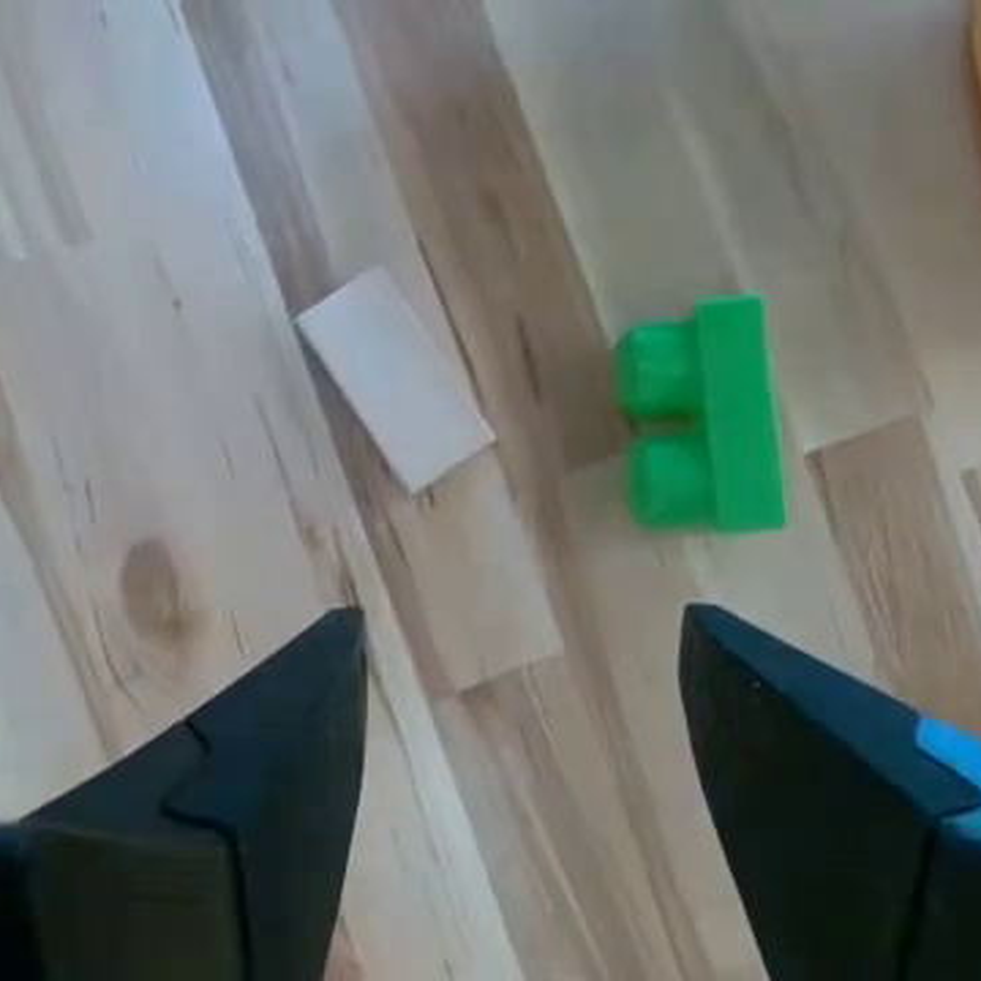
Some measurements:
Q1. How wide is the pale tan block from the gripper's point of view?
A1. 0.029 metres

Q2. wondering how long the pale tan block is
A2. 0.061 metres

